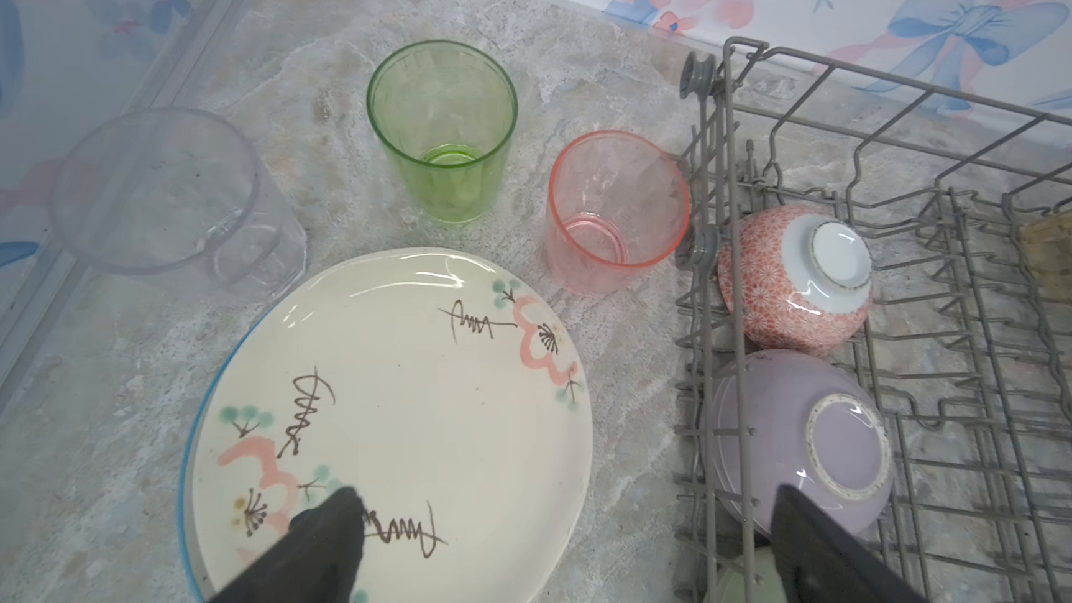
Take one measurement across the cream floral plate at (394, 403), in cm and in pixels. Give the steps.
Physical span ~ 20.0 cm
Edges: (205, 399), (588, 481)
Span in the image = sqrt((588 - 205)**2 + (481 - 399)**2) = 392 px
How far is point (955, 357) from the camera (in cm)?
35.3
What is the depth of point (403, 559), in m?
0.212
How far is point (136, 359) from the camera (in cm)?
24.7
